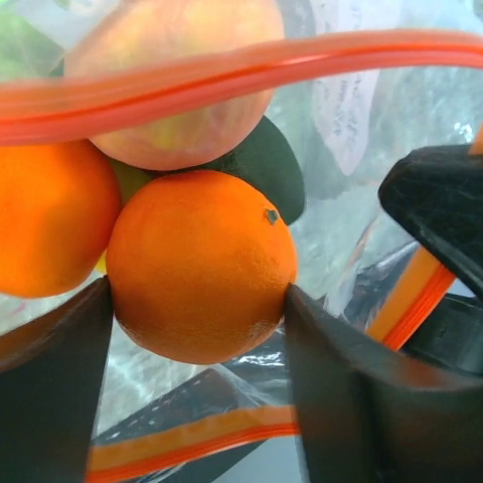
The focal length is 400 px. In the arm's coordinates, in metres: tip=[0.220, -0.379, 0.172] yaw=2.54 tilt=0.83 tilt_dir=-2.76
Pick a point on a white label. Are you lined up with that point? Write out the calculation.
White label: pixel (342, 98)
Where the gripper would land if lowered straight down: (201, 290)
Offset right in the picture ≈ 0.023 m
Offset up in the picture ≈ 0.065 m
Picture right, in the arm's axes = (cos(yaw), sin(yaw)) = (cos(2.54), sin(2.54)) = (-0.824, 0.566)
Picture up, in the arm's axes = (-sin(yaw), cos(yaw)) = (-0.566, -0.824)
Move = offset right × picture right + offset up × picture up = 0.023 × (-0.824, 0.566) + 0.065 × (-0.566, -0.824) = (-0.056, -0.041) m
Goal = tip + move = (0.220, -0.379) + (-0.056, -0.041) = (0.164, -0.420) m
Distance to move = √((-0.056)² + (-0.041)²) = 0.069 m
Lined up (within 0.02 m)? 0.069 ≥ 0.02, so no
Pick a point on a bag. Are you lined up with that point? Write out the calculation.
Bag: pixel (384, 111)
Where the gripper would land if lowered straight down: (201, 290)
Offset right in the picture ≈ 0.285 m
Offset up in the picture ≈ 0.095 m
Picture right, in the arm's axes = (cos(yaw), sin(yaw)) = (cos(2.54), sin(2.54)) = (-0.824, 0.566)
Picture up, in the arm's axes = (-sin(yaw), cos(yaw)) = (-0.566, -0.824)
Move = offset right × picture right + offset up × picture up = 0.285 × (-0.824, 0.566) + 0.095 × (-0.566, -0.824) = (-0.289, 0.083) m
Goal = tip + move = (0.220, -0.379) + (-0.289, 0.083) = (-0.069, -0.296) m
Distance to move = √((-0.289)² + 0.083²) = 0.301 m
Lined up (within 0.02 m)? 0.301 ≥ 0.02, so no
